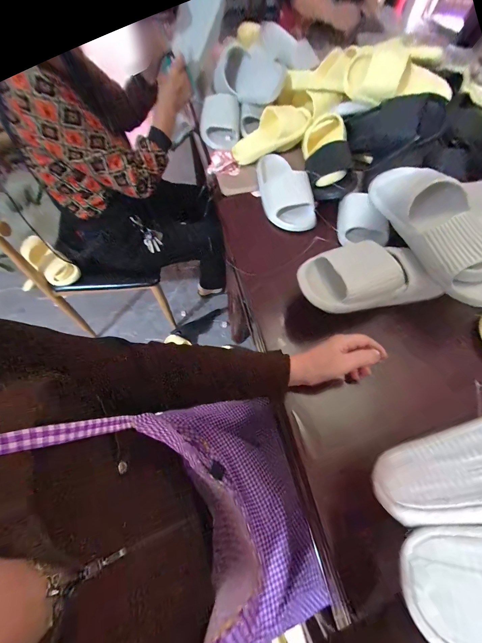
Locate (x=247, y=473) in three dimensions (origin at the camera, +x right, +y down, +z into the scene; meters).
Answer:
(0.013, 0.315, 0.529)

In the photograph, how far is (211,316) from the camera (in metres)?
1.32

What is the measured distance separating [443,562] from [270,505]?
35.6 centimetres

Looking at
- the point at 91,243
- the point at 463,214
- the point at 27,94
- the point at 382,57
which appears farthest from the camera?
the point at 91,243

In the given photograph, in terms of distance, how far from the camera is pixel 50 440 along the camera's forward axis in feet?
0.56

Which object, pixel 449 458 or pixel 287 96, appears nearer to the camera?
pixel 449 458

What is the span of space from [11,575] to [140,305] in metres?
1.26

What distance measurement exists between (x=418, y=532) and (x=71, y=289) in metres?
1.09

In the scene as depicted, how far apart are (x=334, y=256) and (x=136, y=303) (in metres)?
1.09

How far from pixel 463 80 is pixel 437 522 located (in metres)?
1.14

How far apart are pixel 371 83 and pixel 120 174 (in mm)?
663

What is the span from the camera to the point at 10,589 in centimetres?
11.9

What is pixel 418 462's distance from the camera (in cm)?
27.6

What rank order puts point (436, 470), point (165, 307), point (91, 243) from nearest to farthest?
point (436, 470) → point (91, 243) → point (165, 307)

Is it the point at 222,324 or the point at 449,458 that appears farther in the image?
the point at 222,324

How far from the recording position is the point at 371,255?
41.6 cm

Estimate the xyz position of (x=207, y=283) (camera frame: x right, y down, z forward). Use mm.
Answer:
(-205, -232, 1574)

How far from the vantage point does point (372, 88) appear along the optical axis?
0.62m

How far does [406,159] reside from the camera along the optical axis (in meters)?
0.57

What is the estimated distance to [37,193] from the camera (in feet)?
4.44

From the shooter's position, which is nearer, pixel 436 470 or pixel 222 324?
pixel 436 470

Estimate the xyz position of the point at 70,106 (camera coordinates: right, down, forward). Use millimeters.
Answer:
(-337, -423, 503)

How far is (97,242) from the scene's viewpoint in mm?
892
